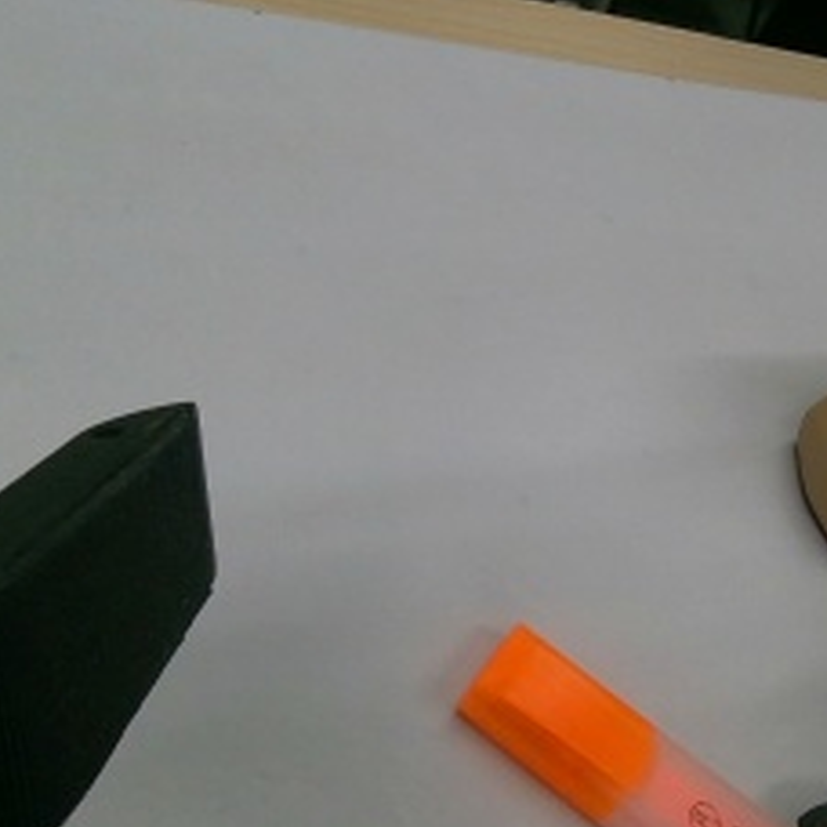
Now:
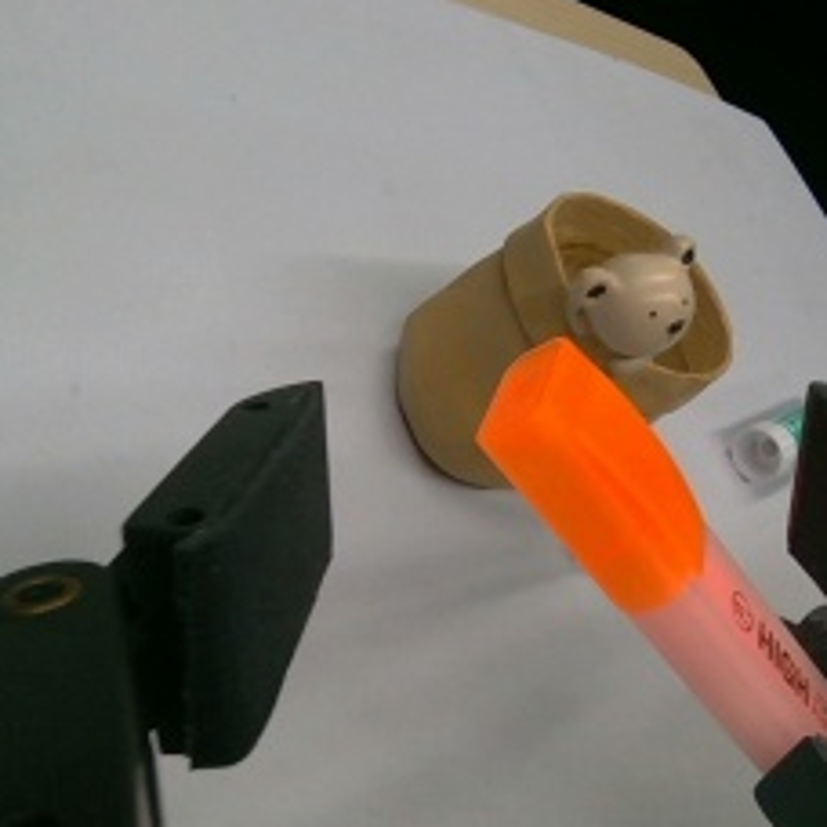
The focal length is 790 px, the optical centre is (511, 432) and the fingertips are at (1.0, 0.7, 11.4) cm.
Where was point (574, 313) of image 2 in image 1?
out of view
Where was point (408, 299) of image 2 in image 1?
[805, 392]
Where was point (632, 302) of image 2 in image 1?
out of view
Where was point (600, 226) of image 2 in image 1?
out of view
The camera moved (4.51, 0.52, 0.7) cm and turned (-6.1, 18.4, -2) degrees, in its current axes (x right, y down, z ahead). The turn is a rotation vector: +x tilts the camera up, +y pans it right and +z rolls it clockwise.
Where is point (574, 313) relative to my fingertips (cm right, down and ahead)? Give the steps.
Match in image 1: out of view, so can't triangulate
Estimated depth ≈ 20.3 cm
Right of the camera = (x - centre x) × depth / focal length = (574 - 511) × 20.3 / 790 = 1.6 cm
Down from the camera = (y - centre y) × depth / focal length = (313 - 432) × 20.3 / 790 = -3.1 cm
From the fingertips = (right, down, depth) - fingertips = (1.6, -3.1, 20.3) - (1.0, 0.7, 11.4) = (0.6, -3.8, 8.9) cm
Between the fingers? no
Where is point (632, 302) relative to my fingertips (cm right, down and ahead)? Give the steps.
Match in image 1: out of view, so can't triangulate
Estimated depth ≈ 19.0 cm
Right of the camera = (x - centre x) × depth / focal length = (632 - 511) × 19.0 / 790 = 2.9 cm
Down from the camera = (y - centre y) × depth / focal length = (302 - 432) × 19.0 / 790 = -3.1 cm
From the fingertips = (right, down, depth) - fingertips = (2.9, -3.1, 19.0) - (1.0, 0.7, 11.4) = (1.9, -3.8, 7.6) cm
Between the fingers? no
